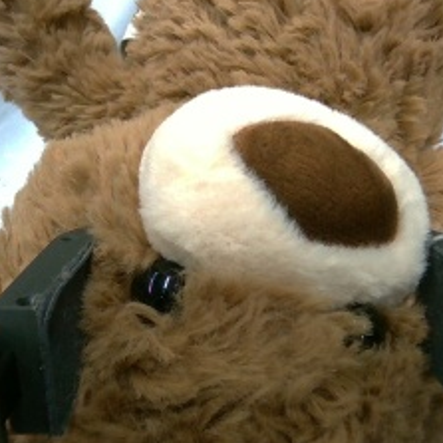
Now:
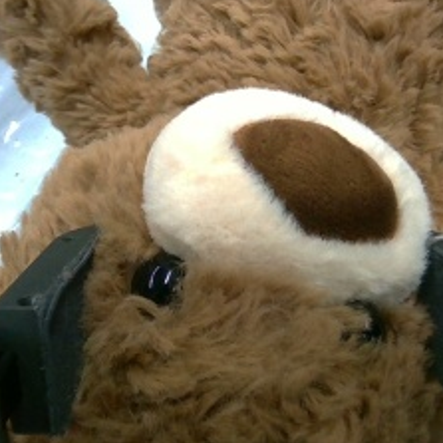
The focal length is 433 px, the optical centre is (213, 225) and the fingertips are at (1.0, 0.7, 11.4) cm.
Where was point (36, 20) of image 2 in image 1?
[5, 5]
